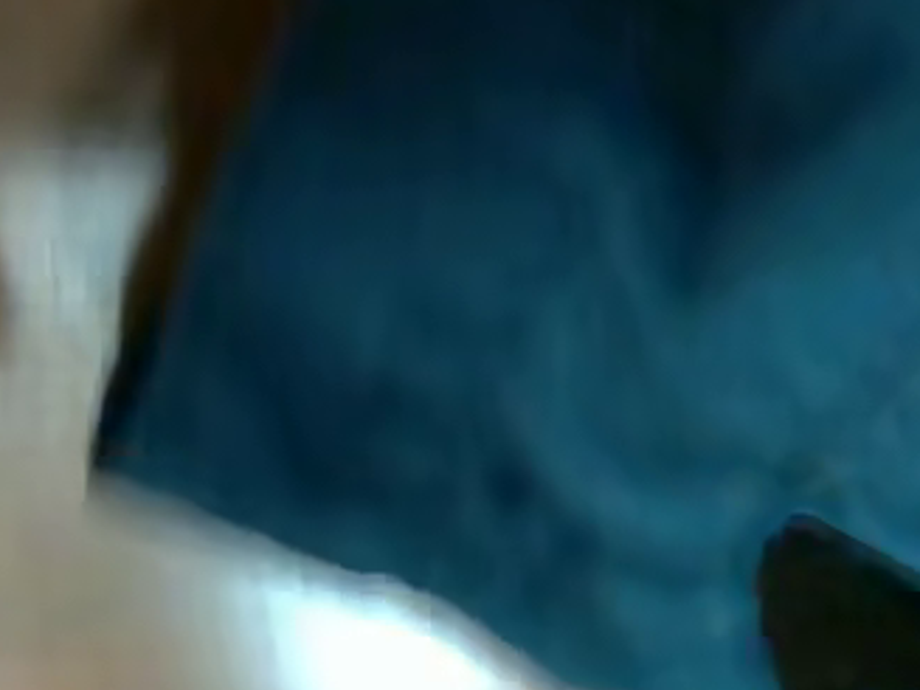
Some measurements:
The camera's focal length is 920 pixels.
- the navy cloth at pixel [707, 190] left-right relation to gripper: right
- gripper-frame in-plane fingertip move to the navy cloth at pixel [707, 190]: right: 1.8 inches; up: 1.1 inches
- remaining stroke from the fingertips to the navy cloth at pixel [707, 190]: 1.4 inches
